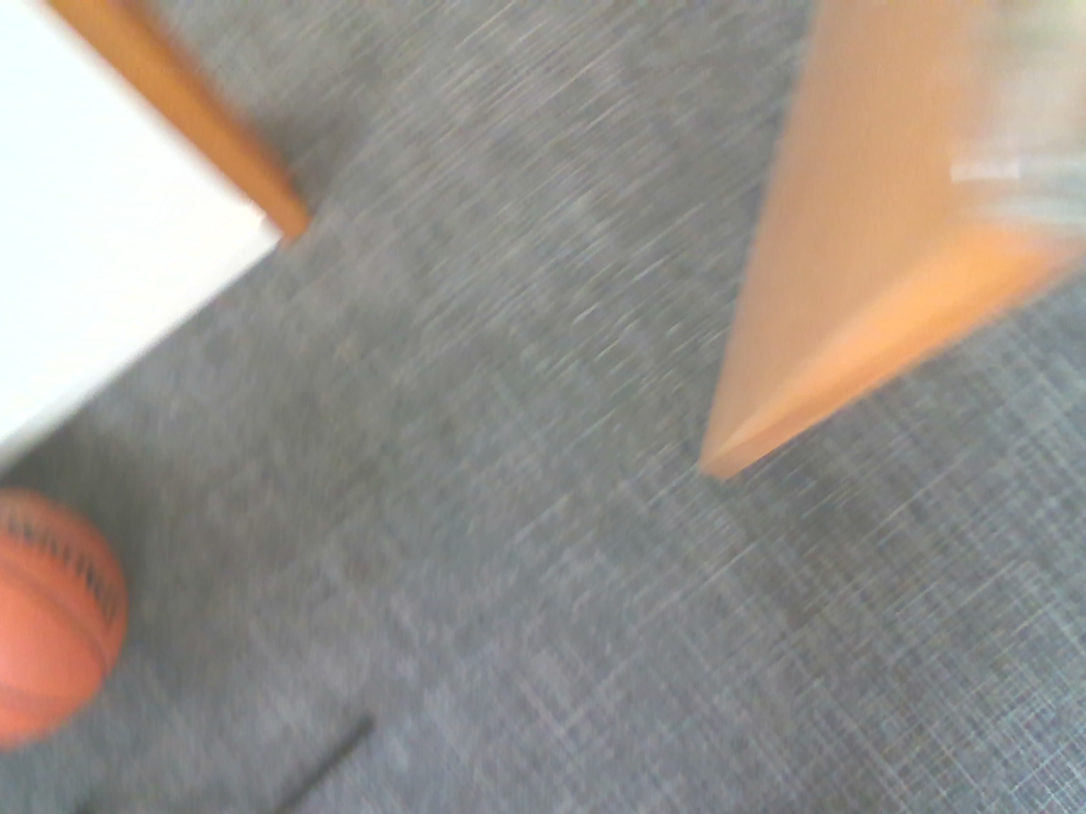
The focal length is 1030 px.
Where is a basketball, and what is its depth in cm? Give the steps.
Location: (55, 619)
Endpoints: (64, 507), (64, 719)
Apparent span = 719 − 507 = 212 px
Actual span ≈ 20.8 cm
Distance = focal length × actual span / apparent span = 1030 × 20.8 / 212 = 101.1 cm
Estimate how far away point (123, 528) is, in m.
1.128
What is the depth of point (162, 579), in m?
1.120
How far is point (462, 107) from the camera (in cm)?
115.1
